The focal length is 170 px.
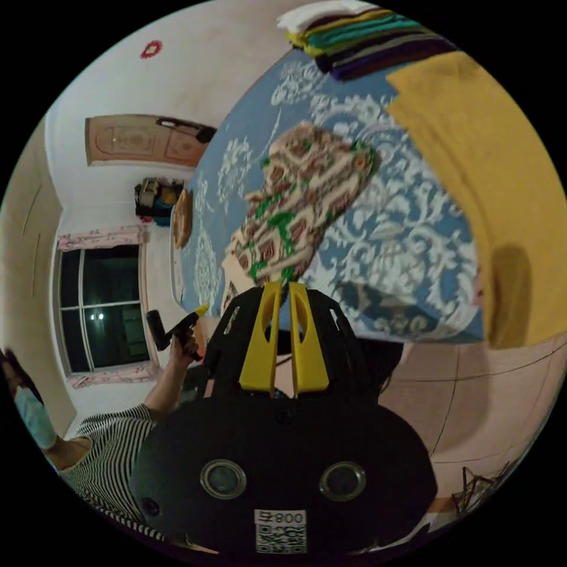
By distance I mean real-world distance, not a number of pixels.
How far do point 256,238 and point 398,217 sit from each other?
1.056 feet

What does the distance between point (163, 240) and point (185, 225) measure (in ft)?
10.006

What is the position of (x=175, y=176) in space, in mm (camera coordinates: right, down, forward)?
(-2301, -2330, 2510)

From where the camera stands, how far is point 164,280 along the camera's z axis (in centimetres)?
313.5

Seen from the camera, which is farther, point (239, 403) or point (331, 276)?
point (331, 276)

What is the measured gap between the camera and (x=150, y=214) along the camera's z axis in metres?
2.604

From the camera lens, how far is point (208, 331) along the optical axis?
310.8cm

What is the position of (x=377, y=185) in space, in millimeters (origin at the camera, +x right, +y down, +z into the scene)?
(140, -160, 205)

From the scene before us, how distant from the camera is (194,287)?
1048 millimetres

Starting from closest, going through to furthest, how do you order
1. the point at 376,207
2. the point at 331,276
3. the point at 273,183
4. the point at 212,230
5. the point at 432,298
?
the point at 432,298 < the point at 376,207 < the point at 331,276 < the point at 273,183 < the point at 212,230

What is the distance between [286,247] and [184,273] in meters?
1.311

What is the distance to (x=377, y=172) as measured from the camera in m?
0.199

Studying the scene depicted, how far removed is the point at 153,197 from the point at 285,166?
360.3 centimetres

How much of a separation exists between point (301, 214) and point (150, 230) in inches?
170.82

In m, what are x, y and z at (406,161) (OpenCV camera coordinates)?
(0.179, -0.189, 0.163)

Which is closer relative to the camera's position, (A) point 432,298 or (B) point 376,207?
(A) point 432,298

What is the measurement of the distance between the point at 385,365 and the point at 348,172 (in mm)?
390

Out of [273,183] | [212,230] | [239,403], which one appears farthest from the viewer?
[212,230]

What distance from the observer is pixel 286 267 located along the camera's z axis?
34.4 centimetres

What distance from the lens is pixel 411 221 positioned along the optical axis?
17.6 centimetres

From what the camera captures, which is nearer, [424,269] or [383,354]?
[424,269]

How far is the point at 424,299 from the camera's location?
172mm

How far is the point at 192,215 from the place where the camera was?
105.8 centimetres
